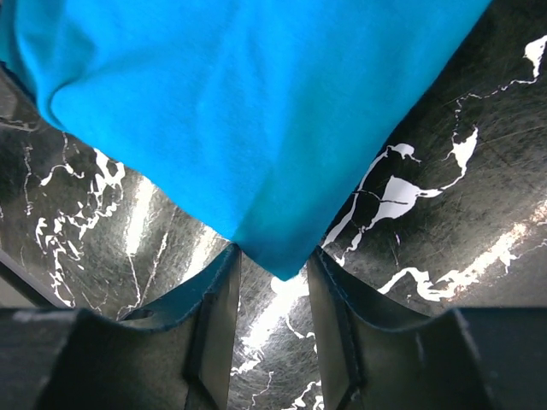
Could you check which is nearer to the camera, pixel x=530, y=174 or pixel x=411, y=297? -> Pixel x=530, y=174.
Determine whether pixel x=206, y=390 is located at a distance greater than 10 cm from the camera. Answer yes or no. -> No.
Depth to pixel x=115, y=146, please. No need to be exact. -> 15 cm.
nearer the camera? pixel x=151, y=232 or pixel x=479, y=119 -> Pixel x=479, y=119.
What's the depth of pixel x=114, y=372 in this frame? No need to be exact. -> 4 cm.
